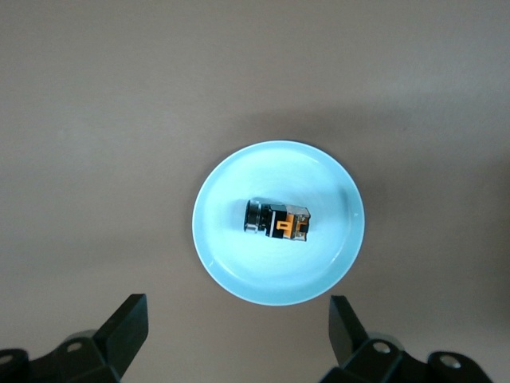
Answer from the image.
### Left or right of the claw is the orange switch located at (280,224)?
right

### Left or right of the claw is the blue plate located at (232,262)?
left

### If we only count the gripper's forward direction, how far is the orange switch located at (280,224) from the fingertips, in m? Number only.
0.152

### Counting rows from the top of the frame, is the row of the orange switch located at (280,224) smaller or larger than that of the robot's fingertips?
smaller

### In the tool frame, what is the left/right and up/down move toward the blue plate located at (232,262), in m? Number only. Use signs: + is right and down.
[-0.019, 0.033]

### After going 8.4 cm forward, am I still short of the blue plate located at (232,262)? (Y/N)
Y

